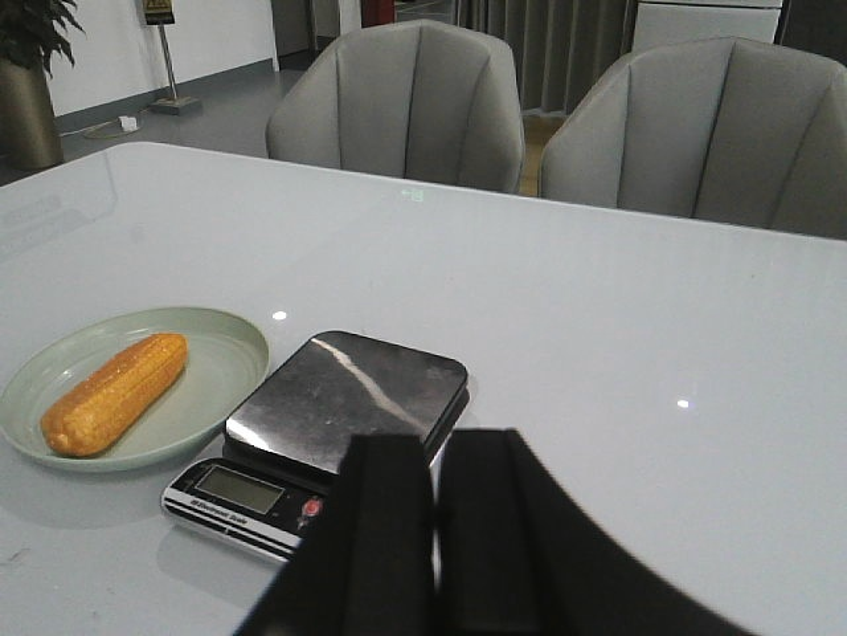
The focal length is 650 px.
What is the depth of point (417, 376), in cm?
48.3
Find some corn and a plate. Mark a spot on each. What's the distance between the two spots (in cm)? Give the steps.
Corn: at (101, 407), depth ~ 45.6 cm
Plate: at (228, 350), depth ~ 56.6 cm
Offset across the image ~ 6.3 cm
Depth offset = 56.6 - 45.6 = 11.0 cm
Distance = sqrt(offset across the image**2 + depth offset**2) = sqrt(6.3**2 + 11.0**2) = 12.7 cm
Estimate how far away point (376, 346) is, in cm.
51.7
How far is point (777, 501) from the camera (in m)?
0.430
